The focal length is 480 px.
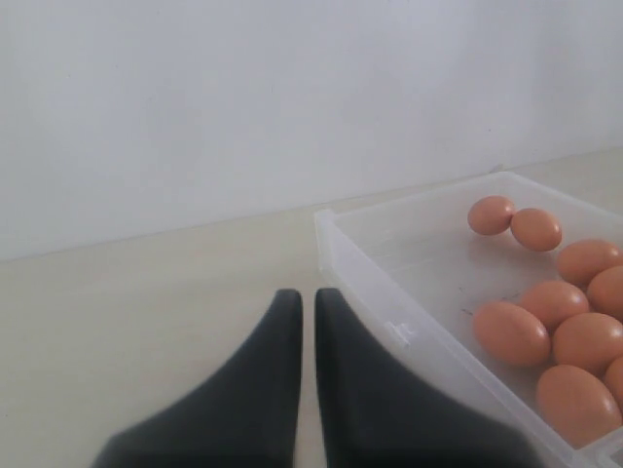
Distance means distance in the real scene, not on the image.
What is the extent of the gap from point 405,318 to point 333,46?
0.361 metres

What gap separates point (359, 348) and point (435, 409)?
2.4 centimetres

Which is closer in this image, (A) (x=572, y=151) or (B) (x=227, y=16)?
(B) (x=227, y=16)

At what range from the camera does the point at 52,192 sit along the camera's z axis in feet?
1.969

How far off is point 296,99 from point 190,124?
0.136m

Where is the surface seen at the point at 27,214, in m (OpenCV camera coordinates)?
(-0.354, 0.003, 0.607)

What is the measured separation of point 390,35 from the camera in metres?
0.595

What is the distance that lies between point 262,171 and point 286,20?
0.623 feet

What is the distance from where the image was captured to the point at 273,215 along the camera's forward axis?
675 millimetres

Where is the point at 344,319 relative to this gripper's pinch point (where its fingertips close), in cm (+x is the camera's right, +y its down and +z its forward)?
(0.6, -0.9, -1.6)

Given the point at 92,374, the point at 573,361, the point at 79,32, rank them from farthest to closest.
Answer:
the point at 79,32 → the point at 92,374 → the point at 573,361

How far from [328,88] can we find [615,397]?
44.6 centimetres

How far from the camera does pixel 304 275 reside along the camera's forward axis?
52.5cm

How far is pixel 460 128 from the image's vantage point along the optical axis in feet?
2.219

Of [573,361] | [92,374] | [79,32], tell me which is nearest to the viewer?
[573,361]

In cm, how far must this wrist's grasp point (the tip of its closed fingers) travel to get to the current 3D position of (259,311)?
36.7

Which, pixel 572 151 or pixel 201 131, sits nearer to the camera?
pixel 201 131

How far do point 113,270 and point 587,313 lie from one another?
50.2cm

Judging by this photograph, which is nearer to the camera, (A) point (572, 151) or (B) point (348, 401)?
(B) point (348, 401)

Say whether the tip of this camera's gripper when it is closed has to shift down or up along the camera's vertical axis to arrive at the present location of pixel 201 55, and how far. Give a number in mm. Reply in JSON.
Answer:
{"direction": "up", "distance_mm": 215}

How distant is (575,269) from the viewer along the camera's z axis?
0.419 m

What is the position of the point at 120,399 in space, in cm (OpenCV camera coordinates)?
(-15.4, 15.2, 39.3)

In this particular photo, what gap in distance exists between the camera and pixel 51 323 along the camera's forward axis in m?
0.503

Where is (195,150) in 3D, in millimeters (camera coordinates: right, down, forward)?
(-146, -79, 612)

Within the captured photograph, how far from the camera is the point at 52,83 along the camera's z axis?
54.3 centimetres

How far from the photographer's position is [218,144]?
2.014 ft

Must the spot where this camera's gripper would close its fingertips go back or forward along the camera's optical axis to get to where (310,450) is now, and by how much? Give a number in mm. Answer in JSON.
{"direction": "forward", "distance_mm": 202}
